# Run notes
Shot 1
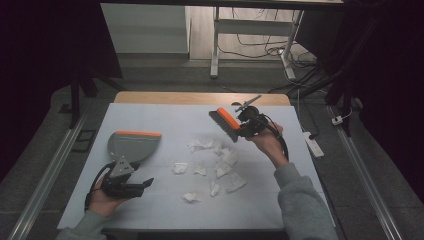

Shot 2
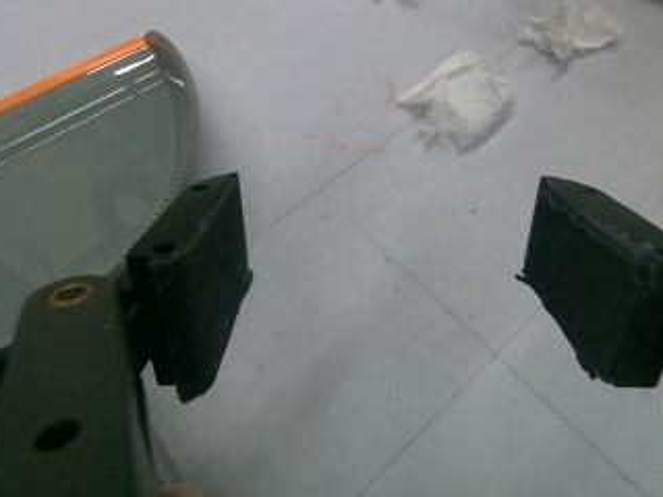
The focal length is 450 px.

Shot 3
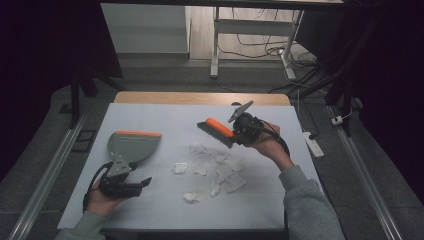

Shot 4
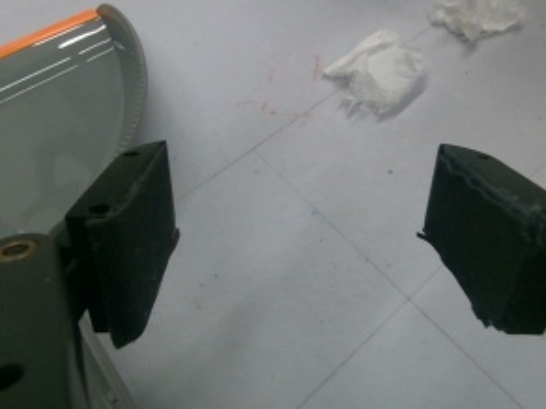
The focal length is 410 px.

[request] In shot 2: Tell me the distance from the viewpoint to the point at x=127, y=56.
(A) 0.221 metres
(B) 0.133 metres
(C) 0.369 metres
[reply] (A) 0.221 metres
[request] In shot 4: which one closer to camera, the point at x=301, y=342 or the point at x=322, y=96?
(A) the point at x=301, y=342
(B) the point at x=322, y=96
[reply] (A) the point at x=301, y=342
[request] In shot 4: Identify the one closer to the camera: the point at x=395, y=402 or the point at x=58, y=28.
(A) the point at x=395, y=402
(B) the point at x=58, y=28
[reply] (A) the point at x=395, y=402
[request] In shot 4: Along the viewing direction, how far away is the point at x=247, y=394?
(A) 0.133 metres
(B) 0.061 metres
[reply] (A) 0.133 metres
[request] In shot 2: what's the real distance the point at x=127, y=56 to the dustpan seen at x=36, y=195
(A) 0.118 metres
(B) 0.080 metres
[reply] (B) 0.080 metres
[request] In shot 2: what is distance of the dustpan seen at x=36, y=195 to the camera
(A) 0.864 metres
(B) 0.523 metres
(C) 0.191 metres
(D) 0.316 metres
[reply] (C) 0.191 metres
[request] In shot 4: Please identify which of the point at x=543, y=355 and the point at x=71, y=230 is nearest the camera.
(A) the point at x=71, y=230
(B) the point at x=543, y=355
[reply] (A) the point at x=71, y=230
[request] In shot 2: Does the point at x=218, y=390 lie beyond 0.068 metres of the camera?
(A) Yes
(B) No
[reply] (A) Yes
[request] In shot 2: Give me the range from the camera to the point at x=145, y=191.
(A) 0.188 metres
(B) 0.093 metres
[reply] (A) 0.188 metres
